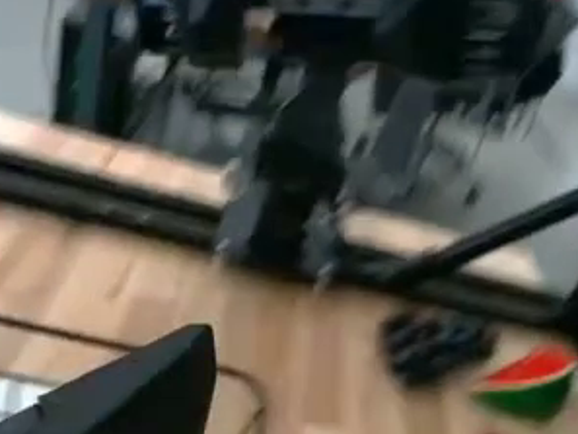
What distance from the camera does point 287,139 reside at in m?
0.599

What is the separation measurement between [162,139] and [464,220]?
49.83 inches

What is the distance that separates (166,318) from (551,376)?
1.224ft

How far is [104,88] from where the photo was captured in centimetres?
206.7

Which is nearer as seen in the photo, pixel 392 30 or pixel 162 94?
pixel 392 30

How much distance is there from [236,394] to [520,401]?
0.270 metres

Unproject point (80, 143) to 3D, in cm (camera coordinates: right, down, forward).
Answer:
(-23.8, -8.5, 77.8)

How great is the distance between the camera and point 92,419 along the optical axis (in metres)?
0.072

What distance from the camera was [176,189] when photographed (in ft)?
2.417

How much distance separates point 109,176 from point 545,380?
507mm

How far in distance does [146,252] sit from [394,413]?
28.7 cm

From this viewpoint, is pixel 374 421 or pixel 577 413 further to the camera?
pixel 577 413

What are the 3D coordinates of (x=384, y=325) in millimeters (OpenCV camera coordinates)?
(94, 107, 607)

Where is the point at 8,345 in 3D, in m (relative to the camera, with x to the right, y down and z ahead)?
(-0.208, 0.097, 0.501)

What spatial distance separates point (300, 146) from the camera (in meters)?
0.599

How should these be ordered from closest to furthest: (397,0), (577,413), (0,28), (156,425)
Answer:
(156,425) < (397,0) < (577,413) < (0,28)

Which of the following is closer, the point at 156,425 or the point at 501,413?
the point at 156,425

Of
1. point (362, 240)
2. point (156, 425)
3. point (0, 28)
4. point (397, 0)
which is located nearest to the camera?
point (156, 425)

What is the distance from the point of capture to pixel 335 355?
0.578 metres

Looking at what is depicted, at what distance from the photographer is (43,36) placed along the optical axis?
3366 mm

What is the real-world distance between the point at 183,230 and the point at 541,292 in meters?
0.422

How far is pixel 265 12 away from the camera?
32.9 centimetres

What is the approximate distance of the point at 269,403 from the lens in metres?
0.511
